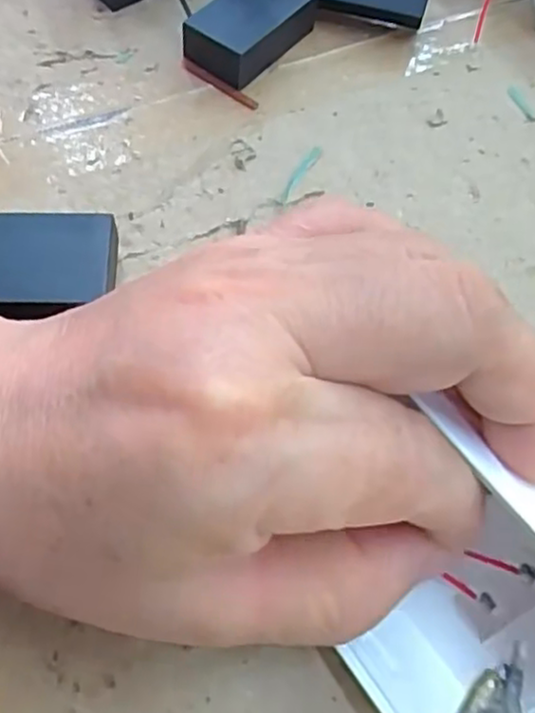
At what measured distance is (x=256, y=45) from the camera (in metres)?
0.24

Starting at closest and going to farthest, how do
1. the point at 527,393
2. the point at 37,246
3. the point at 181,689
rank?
1. the point at 527,393
2. the point at 181,689
3. the point at 37,246

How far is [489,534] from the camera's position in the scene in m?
0.17

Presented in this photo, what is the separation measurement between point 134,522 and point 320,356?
40 mm

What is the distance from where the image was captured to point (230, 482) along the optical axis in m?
0.11

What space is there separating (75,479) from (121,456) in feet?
0.03

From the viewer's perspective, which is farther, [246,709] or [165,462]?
[246,709]

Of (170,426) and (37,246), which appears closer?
(170,426)

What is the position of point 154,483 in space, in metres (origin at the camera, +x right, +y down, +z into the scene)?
(-0.018, 0.019, 0.111)

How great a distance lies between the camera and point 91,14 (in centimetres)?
26.7

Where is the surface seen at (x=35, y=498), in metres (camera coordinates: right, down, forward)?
(-0.040, 0.024, 0.122)

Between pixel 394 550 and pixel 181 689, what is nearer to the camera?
pixel 394 550

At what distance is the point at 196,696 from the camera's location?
169mm

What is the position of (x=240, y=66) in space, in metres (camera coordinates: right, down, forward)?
(-0.010, -0.105, 0.243)

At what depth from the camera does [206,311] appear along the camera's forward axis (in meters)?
0.12

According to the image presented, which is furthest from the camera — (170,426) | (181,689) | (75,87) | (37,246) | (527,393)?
(75,87)

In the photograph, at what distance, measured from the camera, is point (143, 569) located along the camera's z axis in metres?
0.12

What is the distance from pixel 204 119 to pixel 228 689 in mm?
178

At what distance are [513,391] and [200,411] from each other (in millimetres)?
58

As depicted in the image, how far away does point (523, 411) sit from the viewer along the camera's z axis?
134mm

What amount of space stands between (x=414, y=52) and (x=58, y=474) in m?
0.23

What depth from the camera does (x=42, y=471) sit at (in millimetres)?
120
